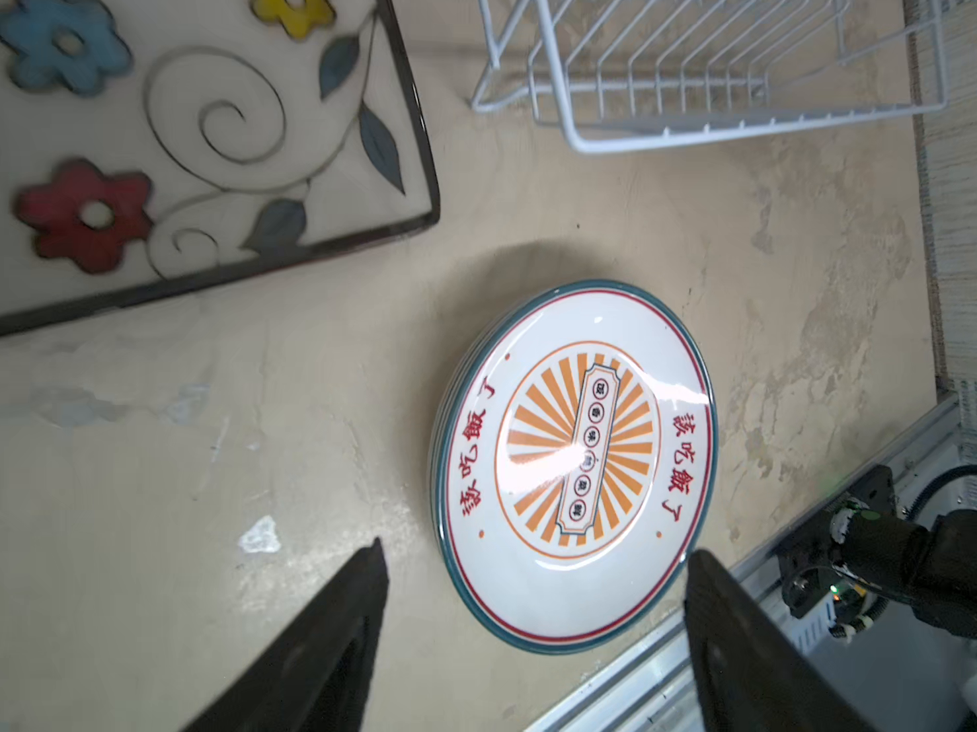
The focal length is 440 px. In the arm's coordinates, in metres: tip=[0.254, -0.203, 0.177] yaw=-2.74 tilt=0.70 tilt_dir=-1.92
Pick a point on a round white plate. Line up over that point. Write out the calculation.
Round white plate: at (574, 439)
Where the gripper would land: (388, 432)
Error right in the image ≈ 0.109 m
Error up in the image ≈ -0.013 m
Image right, in the arm's axes = (cos(yaw), sin(yaw)) = (cos(-2.74), sin(-2.74)) = (-0.920, -0.391)
Image up, in the arm's axes = (-sin(yaw), cos(yaw)) = (0.391, -0.920)
Move = error right × image right + error up × image up = 0.109 × (-0.920, -0.391) + (-0.013) × (0.391, -0.920) = (-0.105, -0.031) m
Goal = tip + move = (0.254, -0.203) + (-0.105, -0.031) = (0.149, -0.234) m
Distance to move = √((-0.105)² + (-0.031)²) = 0.109 m
Already lined up (within 0.02 m)? 0.109 ≥ 0.02, so no
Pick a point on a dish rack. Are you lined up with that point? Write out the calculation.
Dish rack: at (689, 42)
Where the gripper would land: (388, 432)
Error right in the image ≈ 0.221 m
Error up in the image ≈ 0.258 m
Image right, in the arm's axes = (cos(yaw), sin(yaw)) = (cos(-2.74), sin(-2.74)) = (-0.920, -0.391)
Image up, in the arm's axes = (-sin(yaw), cos(yaw)) = (0.391, -0.920)
Move = error right × image right + error up × image up = 0.221 × (-0.920, -0.391) + 0.258 × (0.391, -0.920) = (-0.102, -0.324) m
Goal = tip + move = (0.254, -0.203) + (-0.102, -0.324) = (0.152, -0.527) m
Distance to move = √((-0.102)² + (-0.324)²) = 0.340 m
Lined up (within 0.02 m)? 0.340 ≥ 0.02, so no
